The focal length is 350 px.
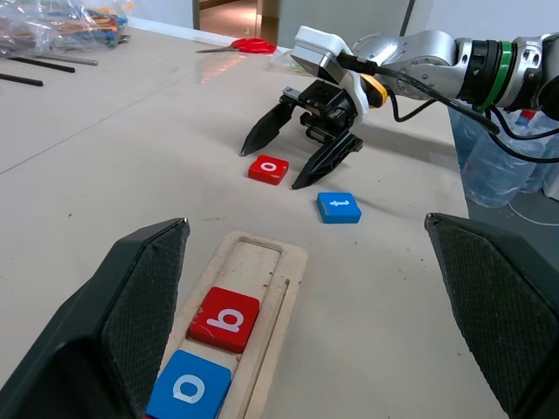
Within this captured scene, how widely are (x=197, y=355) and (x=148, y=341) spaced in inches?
4.55

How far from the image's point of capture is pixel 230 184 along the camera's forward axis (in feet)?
0.998

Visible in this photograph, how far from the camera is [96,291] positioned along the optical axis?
6.4cm

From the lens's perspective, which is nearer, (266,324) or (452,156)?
(266,324)

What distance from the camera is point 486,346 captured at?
0.075m

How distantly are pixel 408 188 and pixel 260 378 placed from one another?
23.8 cm

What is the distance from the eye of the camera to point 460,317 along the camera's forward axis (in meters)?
0.085

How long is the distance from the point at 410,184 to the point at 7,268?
0.333 meters

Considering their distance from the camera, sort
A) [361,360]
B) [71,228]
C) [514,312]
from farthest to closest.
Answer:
[71,228]
[361,360]
[514,312]

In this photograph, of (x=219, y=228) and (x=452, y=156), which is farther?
(x=452, y=156)

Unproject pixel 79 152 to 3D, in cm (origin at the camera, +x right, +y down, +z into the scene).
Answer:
(-18.6, -5.3, 31.5)

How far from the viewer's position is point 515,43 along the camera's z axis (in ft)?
1.093

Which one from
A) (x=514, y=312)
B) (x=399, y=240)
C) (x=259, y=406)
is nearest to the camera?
(x=514, y=312)

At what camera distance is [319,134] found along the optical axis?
1.164 ft

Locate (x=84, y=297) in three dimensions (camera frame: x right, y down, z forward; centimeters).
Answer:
(-3.6, 1.6, 6.3)

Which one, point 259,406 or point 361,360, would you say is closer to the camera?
point 259,406

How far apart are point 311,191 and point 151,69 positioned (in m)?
0.359

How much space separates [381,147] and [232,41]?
464mm

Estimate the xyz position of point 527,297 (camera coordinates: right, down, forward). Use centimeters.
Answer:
(4.6, 1.6, 6.3)

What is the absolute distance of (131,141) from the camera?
34.0cm

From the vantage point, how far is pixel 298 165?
1.128 feet

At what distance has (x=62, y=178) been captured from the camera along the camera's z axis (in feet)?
0.928

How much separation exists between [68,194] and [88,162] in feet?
0.152
